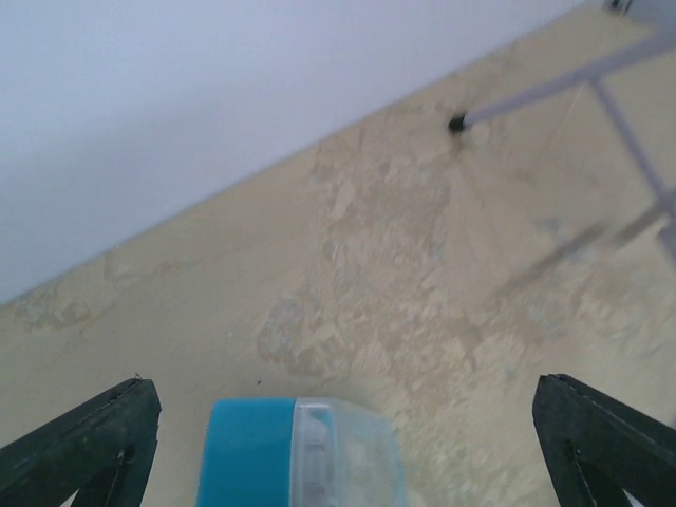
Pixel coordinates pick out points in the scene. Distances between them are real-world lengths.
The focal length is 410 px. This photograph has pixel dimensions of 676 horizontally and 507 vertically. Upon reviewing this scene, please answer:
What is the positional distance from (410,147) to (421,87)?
0.355 ft

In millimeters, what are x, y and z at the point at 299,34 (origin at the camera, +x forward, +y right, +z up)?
(357, -35, 192)

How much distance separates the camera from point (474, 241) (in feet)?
1.244

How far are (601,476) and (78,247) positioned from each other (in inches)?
16.30

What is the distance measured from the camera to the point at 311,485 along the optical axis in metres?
0.107

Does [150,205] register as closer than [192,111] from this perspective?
No

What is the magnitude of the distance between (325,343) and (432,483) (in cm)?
12.4

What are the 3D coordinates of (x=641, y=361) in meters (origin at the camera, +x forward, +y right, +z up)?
(0.313, 0.232, -0.082)

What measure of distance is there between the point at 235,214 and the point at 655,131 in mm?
461

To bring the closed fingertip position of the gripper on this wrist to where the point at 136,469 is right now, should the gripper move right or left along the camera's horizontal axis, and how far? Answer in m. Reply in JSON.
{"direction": "left", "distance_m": 0.044}

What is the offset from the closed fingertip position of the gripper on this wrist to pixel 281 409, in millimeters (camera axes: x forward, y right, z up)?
(22, -18, -10)

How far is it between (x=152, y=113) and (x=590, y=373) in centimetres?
39.7

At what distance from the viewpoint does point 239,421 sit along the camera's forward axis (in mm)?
113

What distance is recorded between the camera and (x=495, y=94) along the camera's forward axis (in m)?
0.491

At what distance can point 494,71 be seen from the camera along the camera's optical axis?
1.696 feet

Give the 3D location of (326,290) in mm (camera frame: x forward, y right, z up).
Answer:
(357, -11, -31)

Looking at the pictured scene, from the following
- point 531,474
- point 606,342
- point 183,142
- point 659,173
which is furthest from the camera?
point 659,173

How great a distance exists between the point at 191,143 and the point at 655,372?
420mm

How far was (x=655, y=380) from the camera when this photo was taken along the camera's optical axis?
30.5 cm

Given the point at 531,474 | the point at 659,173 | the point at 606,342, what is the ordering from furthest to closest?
the point at 659,173 → the point at 606,342 → the point at 531,474

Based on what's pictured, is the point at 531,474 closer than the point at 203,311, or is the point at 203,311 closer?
the point at 531,474

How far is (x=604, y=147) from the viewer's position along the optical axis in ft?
1.434

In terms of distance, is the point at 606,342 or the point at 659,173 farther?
the point at 659,173

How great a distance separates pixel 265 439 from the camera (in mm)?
110

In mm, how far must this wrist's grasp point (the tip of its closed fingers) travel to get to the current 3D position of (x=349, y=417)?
222

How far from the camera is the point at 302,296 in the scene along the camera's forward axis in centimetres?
35.6

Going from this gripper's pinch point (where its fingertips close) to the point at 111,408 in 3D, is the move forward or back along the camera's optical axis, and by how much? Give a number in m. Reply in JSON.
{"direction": "back", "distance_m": 0.018}
